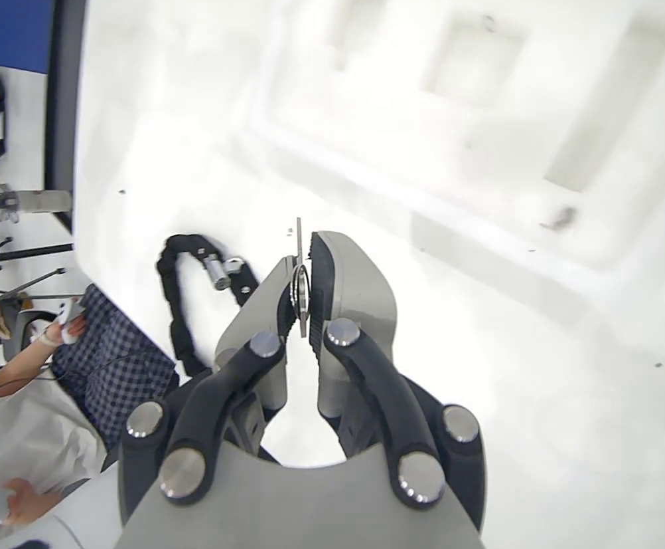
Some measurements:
> How far does point (x=1, y=381) lie from the point of view of this shot?
[a] 35.3 cm
[b] 154.0 cm
[c] 73.8 cm
c
> How far does the foam tray @ (x=496, y=84) lie from the point of view of this shot?
[a] 3.3 cm
[b] 19.5 cm
[c] 6.0 cm
[d] 10.8 cm
b
> How far does point (x=604, y=48) lie from the point of view of this shot?
[a] 9.4 cm
[b] 16.5 cm
[c] 5.4 cm
b
> How far does the lock @ (x=178, y=297) lie from the point of view of this shot?
[a] 43.3 cm
[b] 86.1 cm
[c] 21.7 cm
[d] 10.9 cm
a
